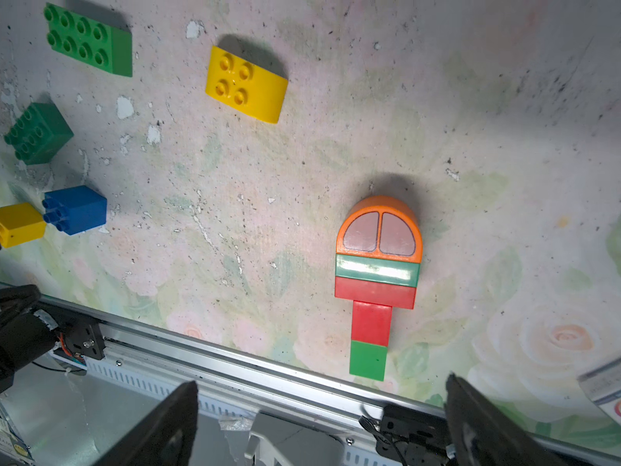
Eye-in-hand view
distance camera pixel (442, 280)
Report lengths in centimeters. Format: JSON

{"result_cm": 22.2}

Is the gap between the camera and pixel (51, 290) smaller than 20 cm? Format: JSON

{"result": false}

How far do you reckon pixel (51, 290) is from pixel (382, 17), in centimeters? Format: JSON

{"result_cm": 52.7}

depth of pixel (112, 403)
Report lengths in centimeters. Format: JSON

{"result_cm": 44.5}

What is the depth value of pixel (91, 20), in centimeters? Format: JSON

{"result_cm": 21.7}

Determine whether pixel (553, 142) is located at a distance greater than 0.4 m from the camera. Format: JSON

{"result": false}

